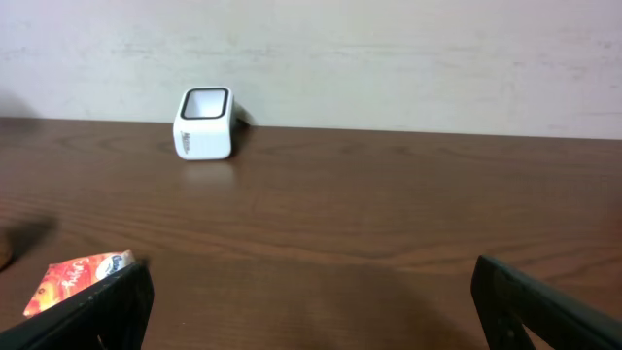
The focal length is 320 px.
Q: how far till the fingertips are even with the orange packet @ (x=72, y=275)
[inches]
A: 5.4
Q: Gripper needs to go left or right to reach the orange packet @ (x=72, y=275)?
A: left
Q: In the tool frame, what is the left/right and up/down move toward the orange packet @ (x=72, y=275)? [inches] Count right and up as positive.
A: (-8.1, -4.8)
